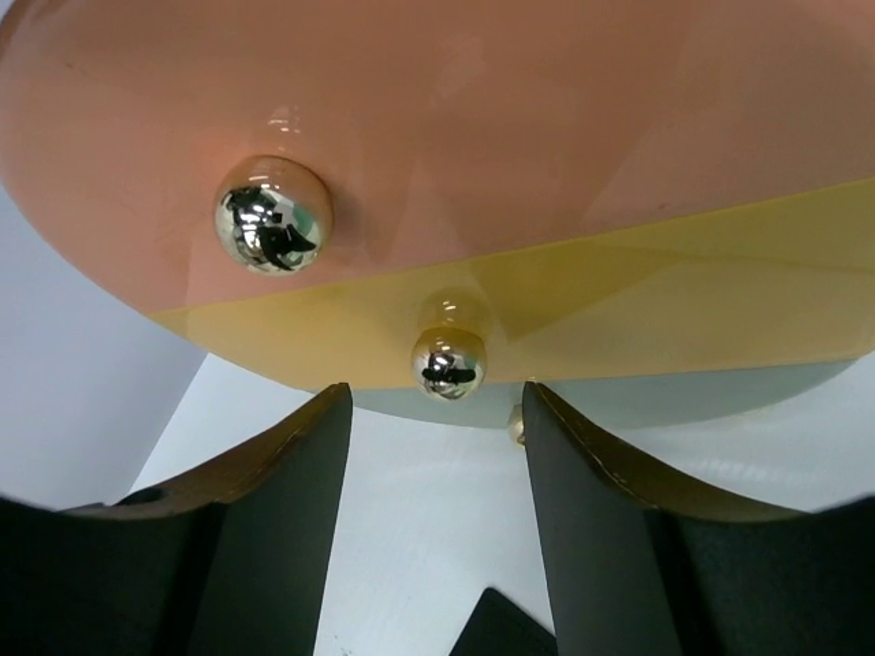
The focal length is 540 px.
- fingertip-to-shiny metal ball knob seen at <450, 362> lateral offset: 0.2 in right.
